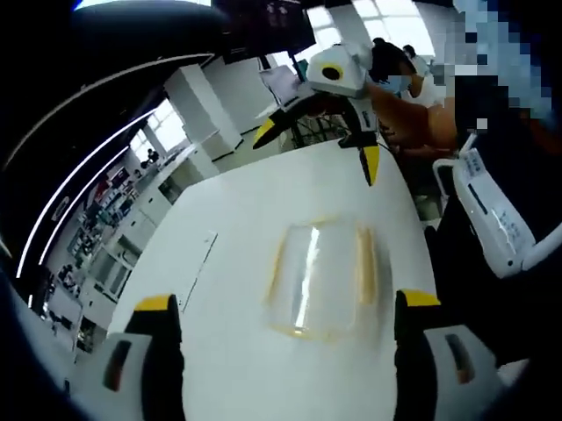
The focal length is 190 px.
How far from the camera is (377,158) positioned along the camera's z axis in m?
0.200

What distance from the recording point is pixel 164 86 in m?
2.919

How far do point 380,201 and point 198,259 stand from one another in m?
0.541

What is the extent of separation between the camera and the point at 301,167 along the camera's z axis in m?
0.649

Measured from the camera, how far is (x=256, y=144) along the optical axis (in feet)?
0.816

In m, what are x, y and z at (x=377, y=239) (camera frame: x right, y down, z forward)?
(0.179, 0.056, 0.329)

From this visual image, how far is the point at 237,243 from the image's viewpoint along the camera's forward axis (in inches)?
19.68

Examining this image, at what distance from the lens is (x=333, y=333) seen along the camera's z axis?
9.49 inches

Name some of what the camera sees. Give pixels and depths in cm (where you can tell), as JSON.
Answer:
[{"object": "clear plastic storage box", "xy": [320, 276]}, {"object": "white table", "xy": [236, 210], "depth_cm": 62.2}]

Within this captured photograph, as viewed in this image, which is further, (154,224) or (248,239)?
(154,224)

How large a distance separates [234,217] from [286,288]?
0.332 meters

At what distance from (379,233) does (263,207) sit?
34.9 cm

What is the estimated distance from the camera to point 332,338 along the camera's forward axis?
23.6 centimetres

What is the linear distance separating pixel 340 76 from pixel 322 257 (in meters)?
0.315

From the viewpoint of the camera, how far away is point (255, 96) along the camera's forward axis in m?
3.979

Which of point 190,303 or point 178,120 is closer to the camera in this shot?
point 190,303

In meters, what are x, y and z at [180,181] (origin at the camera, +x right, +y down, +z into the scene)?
(-1.835, -0.499, 2.842)

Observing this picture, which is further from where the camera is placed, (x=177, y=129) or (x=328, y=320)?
(x=177, y=129)
